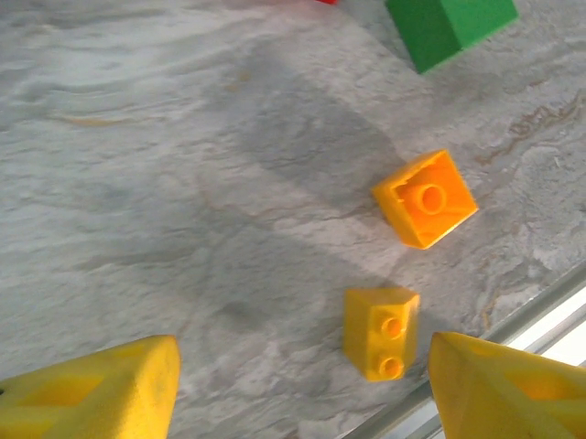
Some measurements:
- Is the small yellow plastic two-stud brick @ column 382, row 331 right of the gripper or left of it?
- The small yellow plastic two-stud brick @ column 382, row 331 is positioned to the gripper's right.
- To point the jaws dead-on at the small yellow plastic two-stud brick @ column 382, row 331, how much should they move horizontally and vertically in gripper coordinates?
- In the gripper's own frame, pointing the fingers straight at the small yellow plastic two-stud brick @ column 382, row 331 calls for a shift of 3.1 centimeters right and 2.7 centimeters down.
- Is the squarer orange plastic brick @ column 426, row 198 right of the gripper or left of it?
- The squarer orange plastic brick @ column 426, row 198 is positioned to the gripper's right.
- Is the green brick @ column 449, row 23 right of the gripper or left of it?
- The green brick @ column 449, row 23 is positioned to the gripper's right.
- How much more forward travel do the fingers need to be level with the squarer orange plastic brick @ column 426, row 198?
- The along-axis distance from the fingertips to the squarer orange plastic brick @ column 426, row 198 works out to 7.8 centimeters.
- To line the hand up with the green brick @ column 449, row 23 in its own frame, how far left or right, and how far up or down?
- The alignment correction needed for the green brick @ column 449, row 23 in gripper coordinates is 5.8 centimeters right and 8.1 centimeters up.
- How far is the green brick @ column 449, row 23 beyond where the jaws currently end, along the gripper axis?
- The forward distance from the fingertips along the gripper's axis to the green brick @ column 449, row 23 is 9.4 centimeters.
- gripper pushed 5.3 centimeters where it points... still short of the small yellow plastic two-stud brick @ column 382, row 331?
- no
